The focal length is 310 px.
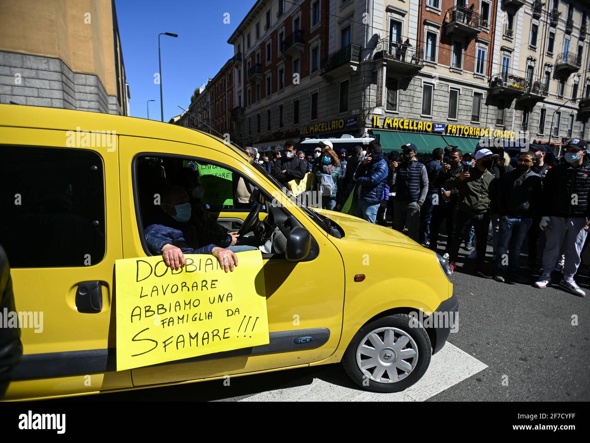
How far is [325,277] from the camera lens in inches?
84.4

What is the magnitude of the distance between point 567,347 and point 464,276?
205 centimetres

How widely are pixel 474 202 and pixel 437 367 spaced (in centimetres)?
312

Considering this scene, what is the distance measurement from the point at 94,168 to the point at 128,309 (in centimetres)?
82

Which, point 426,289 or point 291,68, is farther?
point 291,68

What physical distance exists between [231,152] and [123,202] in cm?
73

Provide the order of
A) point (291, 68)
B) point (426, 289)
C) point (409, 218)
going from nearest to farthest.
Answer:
1. point (426, 289)
2. point (409, 218)
3. point (291, 68)

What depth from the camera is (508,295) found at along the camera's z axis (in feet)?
14.8

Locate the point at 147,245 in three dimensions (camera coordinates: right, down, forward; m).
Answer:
(-0.91, 0.15, 1.92)

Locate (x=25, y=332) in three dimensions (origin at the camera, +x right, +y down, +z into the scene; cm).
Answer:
(-148, 61, 171)

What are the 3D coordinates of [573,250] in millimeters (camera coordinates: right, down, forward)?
(4145, 439, 4589)

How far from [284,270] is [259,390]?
1146mm

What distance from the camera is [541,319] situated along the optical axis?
3795 millimetres

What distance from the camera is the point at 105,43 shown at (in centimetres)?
1446

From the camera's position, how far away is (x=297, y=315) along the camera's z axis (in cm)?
214

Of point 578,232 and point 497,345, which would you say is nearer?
point 497,345

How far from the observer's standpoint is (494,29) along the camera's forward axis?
2372cm

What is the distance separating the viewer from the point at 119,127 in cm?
184

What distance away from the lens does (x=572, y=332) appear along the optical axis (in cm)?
352

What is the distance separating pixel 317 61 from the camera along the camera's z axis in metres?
24.0

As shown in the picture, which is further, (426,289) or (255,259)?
(426,289)

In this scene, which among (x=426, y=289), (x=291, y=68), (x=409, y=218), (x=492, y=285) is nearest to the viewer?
(x=426, y=289)

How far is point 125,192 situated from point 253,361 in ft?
4.49
